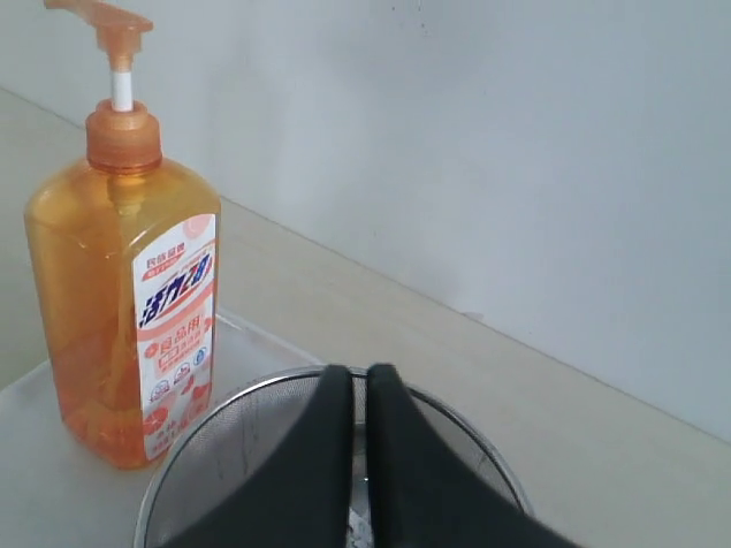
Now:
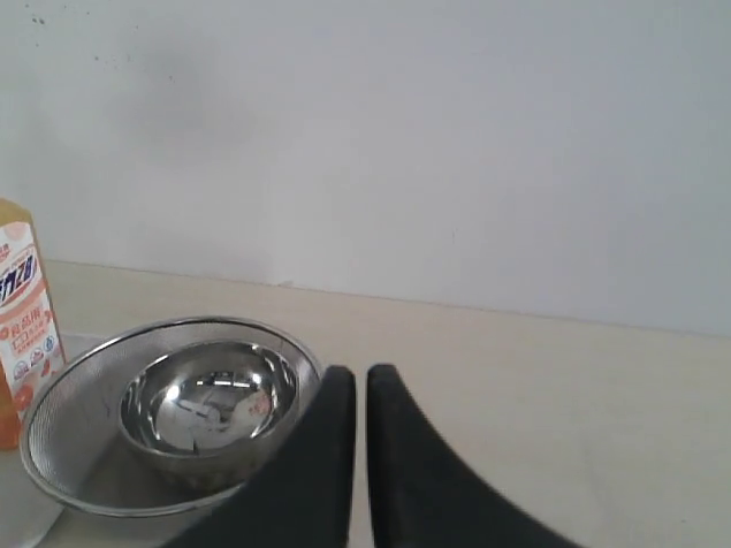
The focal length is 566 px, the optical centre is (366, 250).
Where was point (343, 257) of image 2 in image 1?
[563, 313]
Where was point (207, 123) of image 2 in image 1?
[448, 100]
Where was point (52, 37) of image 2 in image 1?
out of view
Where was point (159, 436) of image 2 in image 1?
out of view
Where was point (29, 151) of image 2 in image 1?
[230, 76]
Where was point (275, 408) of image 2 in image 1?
out of view
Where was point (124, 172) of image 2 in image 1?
[327, 129]
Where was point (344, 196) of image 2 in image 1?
[599, 242]
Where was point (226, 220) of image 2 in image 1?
[428, 221]
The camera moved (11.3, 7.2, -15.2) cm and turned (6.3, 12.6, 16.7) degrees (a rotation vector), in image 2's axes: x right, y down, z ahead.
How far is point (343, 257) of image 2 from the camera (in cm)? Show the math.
Match in image 1: (563, 313)
Lens distortion: small
Without the rotation = (563, 313) rotated by (-6.3, -12.6, -16.7) degrees = (453, 332)
Disparity in x = 453 − 343 = 110 px
Pixels from centre = 453 − 366 = 87 px
Depth = (focal length × move right − pixels from centre × move ahead) / disparity = (566 × 11.3 − 87 × (-15.2)) / 110 = (6395.8 − (-1322.4)) / 110 = 7718.2 / 110 = 70.2 cm
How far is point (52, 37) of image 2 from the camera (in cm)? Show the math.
Match in image 1: out of view, so can't triangulate
Depth ≈ 65.4 cm
